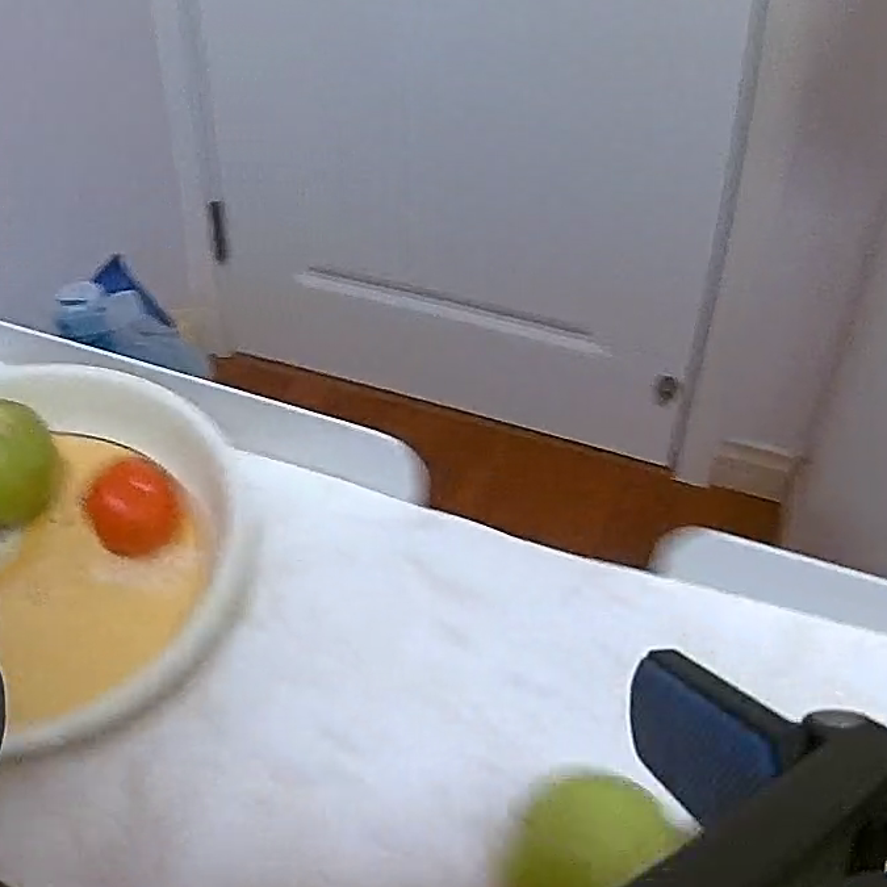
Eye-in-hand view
Q1. If the goal is to get the bowl near (125, 410) farther from the photo's vertical midline, should I tap its left or right side?
A1. Right.

Q2. Which way should the bowl near (125, 410) slide to reach the nearer side edge of the photo, right or left?
A2. Left.

